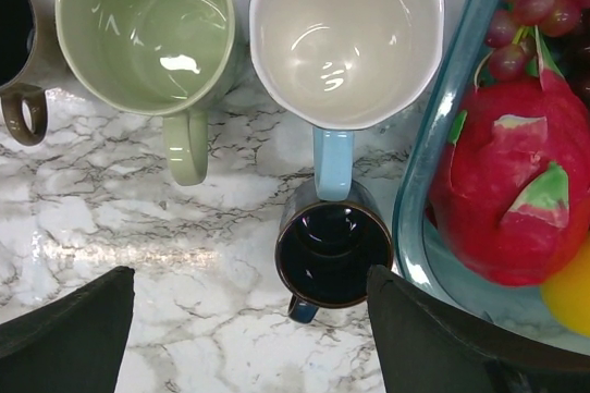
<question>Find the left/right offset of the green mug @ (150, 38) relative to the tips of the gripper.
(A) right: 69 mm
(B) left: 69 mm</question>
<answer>B</answer>
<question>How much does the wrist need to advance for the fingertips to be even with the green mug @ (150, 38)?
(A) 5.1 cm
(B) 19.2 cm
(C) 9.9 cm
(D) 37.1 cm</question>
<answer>B</answer>
